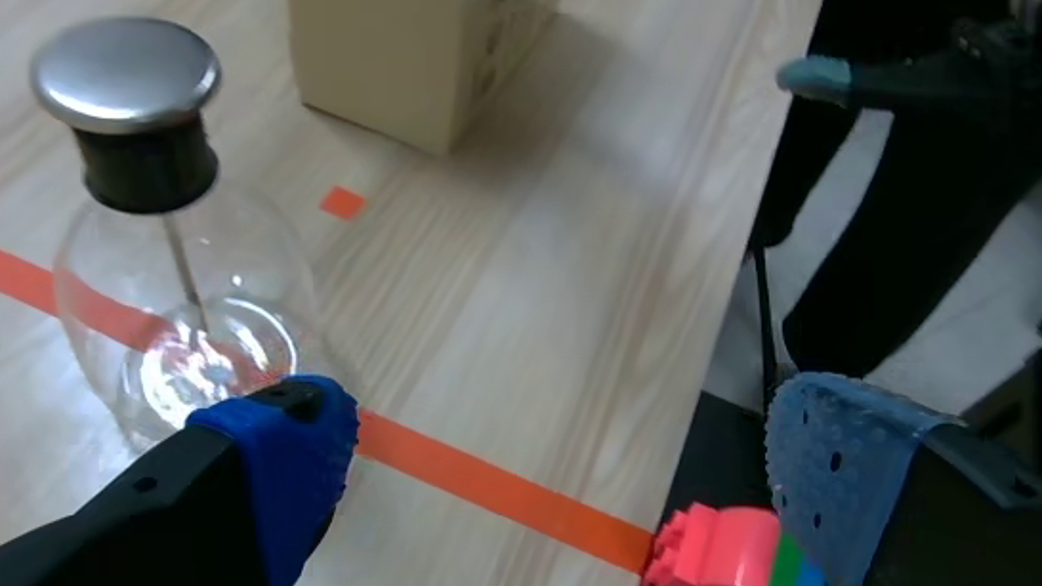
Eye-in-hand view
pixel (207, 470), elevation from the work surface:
0.208 m
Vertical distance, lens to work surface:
0.294 m
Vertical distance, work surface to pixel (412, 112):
0.024 m
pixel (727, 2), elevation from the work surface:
0.000 m
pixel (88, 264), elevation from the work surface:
0.087 m
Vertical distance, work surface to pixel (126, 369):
0.057 m
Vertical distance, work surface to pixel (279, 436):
0.200 m
